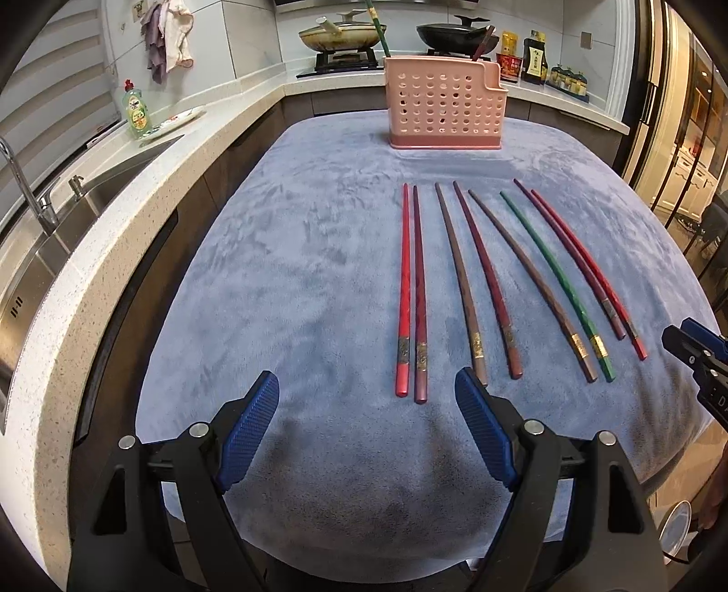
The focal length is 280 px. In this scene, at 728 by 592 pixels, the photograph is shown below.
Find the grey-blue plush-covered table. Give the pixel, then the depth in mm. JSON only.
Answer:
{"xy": [282, 273], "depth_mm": 235}

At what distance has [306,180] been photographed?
0.34 m

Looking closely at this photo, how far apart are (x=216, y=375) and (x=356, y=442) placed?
0.370 feet

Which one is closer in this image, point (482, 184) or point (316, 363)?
point (316, 363)

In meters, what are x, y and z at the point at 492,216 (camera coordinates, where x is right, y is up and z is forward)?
(0.132, 0.082, 0.260)

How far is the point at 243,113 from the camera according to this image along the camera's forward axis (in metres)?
0.43

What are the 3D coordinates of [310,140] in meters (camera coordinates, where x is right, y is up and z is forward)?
(-0.097, 0.277, 0.438)

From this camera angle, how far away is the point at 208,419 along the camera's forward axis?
0.16 meters

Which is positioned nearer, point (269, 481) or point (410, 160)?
point (269, 481)

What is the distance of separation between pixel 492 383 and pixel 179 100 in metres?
1.09

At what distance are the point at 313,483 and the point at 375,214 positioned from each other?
0.24 m

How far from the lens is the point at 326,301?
0.702 feet

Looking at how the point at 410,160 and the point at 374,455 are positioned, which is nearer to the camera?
the point at 374,455

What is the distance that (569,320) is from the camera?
18.1 cm

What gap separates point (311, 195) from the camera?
1.018ft

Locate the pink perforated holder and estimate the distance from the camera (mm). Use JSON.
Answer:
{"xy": [444, 107], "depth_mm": 322}

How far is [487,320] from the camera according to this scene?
19.2cm

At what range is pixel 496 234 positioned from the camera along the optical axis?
247 millimetres

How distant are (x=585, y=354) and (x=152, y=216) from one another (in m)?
0.43
